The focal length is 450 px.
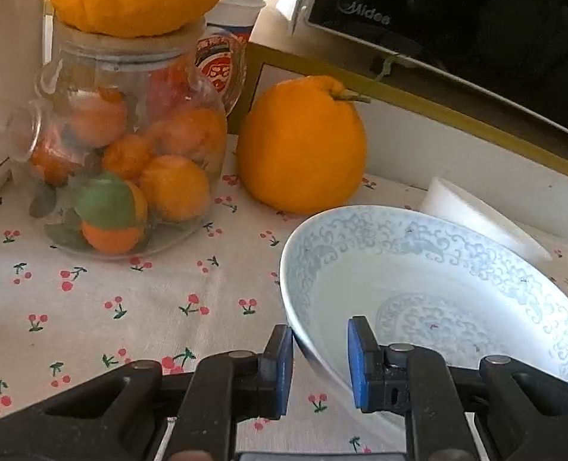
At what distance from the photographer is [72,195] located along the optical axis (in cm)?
22.5

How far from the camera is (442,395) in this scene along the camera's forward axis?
0.256 ft

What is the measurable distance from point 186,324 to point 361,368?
140mm

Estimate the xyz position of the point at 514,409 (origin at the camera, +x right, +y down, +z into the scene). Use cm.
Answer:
(4.2, 3.4, 6.9)

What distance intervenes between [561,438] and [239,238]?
246 mm

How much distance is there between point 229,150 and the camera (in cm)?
35.8

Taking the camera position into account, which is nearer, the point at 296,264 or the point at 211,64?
the point at 296,264

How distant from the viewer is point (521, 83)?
1.020ft

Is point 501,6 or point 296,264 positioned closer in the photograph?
point 296,264

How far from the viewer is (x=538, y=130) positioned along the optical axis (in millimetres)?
417

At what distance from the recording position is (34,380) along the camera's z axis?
180mm

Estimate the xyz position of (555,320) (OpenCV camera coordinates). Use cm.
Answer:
(14.4, 4.9, 20.2)

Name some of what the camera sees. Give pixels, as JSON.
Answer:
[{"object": "white bowl", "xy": [479, 212]}, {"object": "blue-patterned white plate", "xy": [443, 295]}]

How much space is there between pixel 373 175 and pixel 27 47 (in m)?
0.323

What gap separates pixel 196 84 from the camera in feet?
0.801

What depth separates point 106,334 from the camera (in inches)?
8.29

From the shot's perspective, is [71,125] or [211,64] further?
[211,64]

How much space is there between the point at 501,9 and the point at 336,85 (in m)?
0.145
